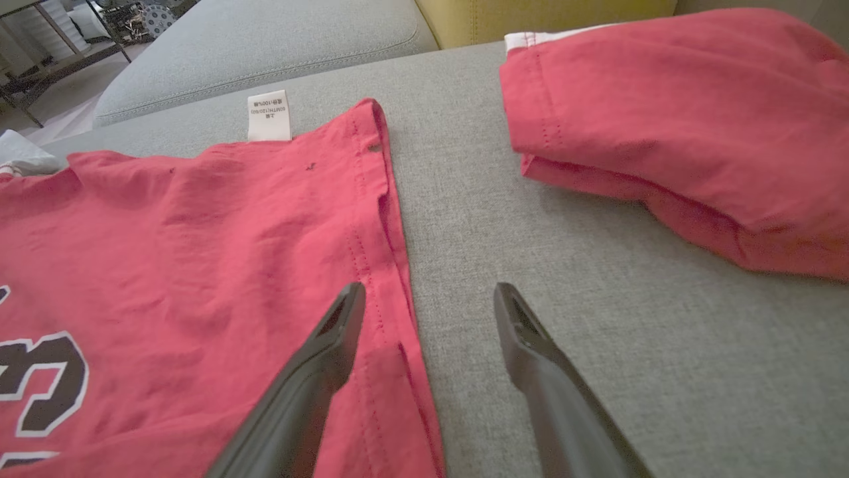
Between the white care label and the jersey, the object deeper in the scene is the white care label.
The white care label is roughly one inch across.
